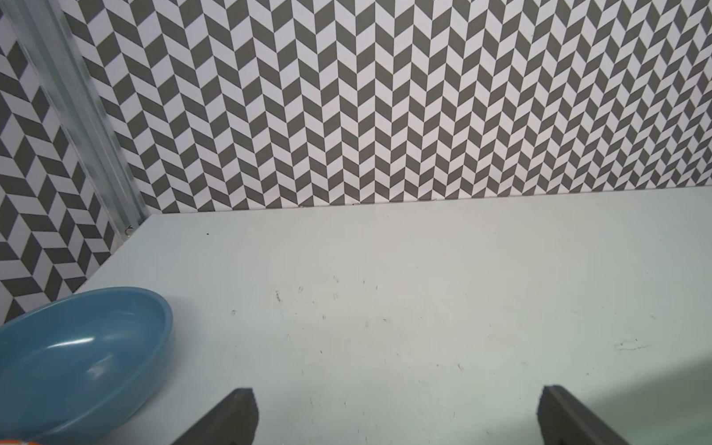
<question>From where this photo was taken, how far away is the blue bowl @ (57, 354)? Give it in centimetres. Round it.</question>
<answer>25 cm.</answer>
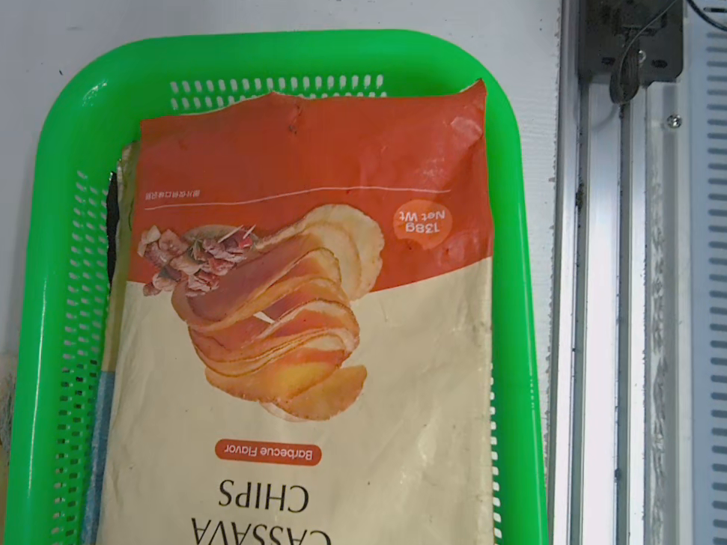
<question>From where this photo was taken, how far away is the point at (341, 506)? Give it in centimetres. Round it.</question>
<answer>25 cm.</answer>
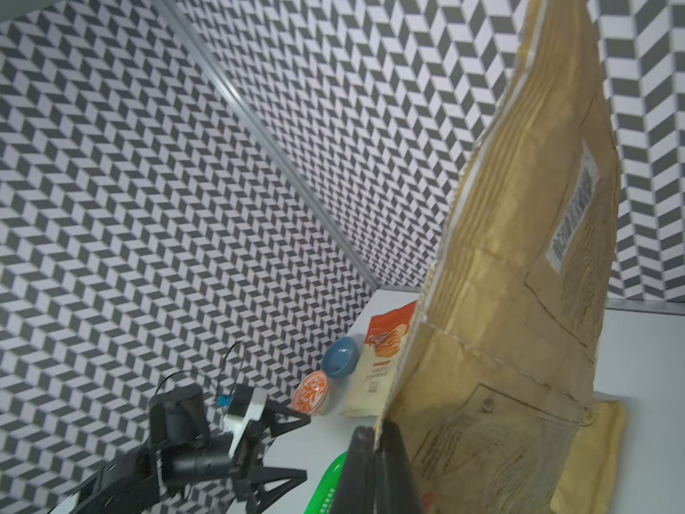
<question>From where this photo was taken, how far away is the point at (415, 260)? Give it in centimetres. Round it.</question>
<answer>74 cm.</answer>
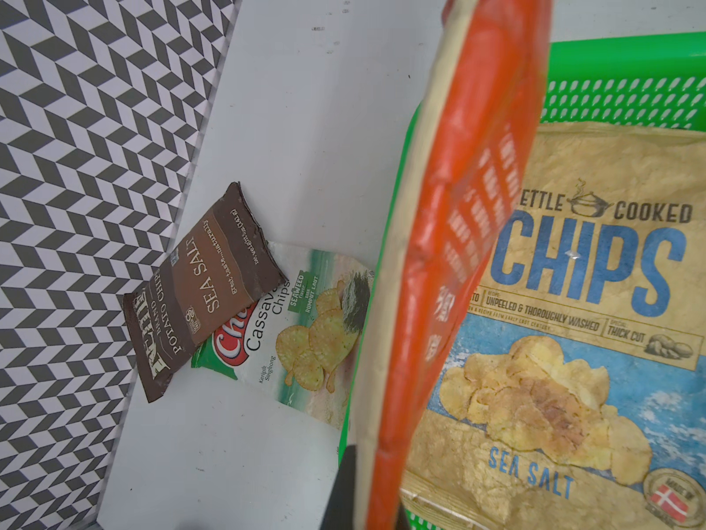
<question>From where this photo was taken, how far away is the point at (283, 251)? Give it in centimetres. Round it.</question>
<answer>39 cm.</answer>
